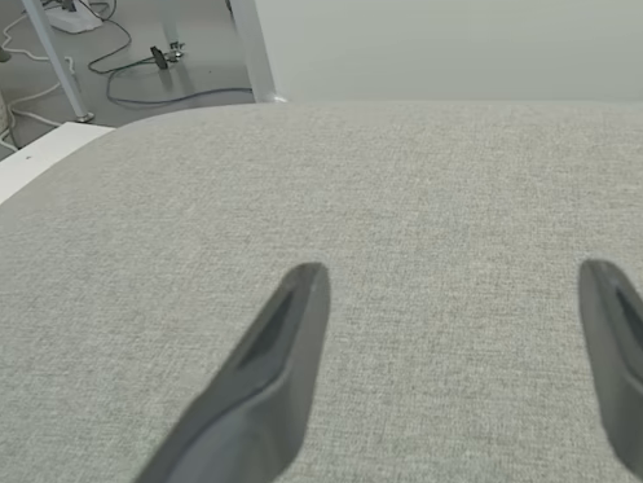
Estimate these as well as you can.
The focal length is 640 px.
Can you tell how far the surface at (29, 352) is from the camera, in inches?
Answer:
10.8 in
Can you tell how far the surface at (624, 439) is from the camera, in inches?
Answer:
3.1 in
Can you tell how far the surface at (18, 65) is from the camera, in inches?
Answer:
65.3 in
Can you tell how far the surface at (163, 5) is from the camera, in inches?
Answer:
61.6 in
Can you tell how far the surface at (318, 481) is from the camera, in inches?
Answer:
7.7 in
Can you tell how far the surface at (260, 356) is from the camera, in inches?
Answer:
3.4 in
